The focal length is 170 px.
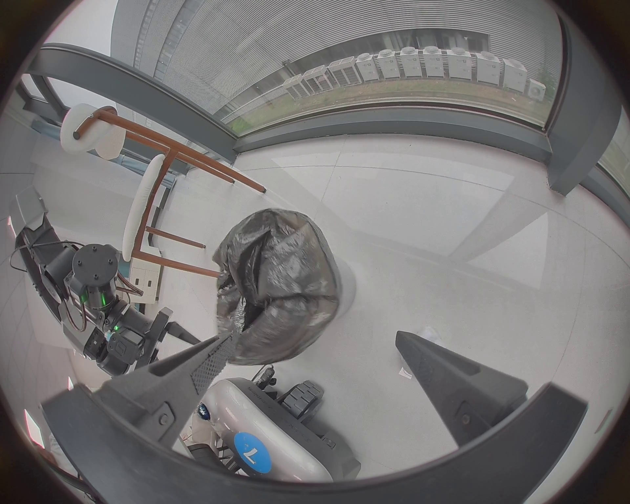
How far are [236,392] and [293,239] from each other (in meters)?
0.355

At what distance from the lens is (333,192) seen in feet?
1.644

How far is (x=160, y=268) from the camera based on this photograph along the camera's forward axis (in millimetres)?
1502

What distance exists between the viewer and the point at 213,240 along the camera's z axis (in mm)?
843

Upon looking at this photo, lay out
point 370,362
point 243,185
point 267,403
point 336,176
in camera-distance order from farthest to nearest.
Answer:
point 243,185 > point 336,176 > point 370,362 > point 267,403

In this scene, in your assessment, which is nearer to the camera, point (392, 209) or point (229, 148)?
point (392, 209)

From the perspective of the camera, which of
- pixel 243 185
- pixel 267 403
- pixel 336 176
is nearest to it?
pixel 267 403

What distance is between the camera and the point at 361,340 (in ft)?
1.231

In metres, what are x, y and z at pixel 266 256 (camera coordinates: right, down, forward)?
(-0.064, 0.004, 0.218)

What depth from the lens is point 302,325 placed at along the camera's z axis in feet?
0.711

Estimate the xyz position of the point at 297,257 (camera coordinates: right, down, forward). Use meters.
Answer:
(-0.022, 0.005, 0.207)

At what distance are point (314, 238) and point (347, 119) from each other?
0.505 metres

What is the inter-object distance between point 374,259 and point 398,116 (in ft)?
1.349

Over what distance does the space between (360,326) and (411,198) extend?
33.9 centimetres

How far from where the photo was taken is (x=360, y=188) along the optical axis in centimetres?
45.5

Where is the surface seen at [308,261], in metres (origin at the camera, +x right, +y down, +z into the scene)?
(-0.008, 0.009, 0.202)

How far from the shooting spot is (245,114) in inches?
25.77

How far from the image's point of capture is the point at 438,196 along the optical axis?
33.9 centimetres

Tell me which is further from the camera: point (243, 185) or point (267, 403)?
point (243, 185)

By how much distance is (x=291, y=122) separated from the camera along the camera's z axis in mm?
625

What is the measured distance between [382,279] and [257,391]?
15.23 inches

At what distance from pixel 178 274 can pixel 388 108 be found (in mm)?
1638
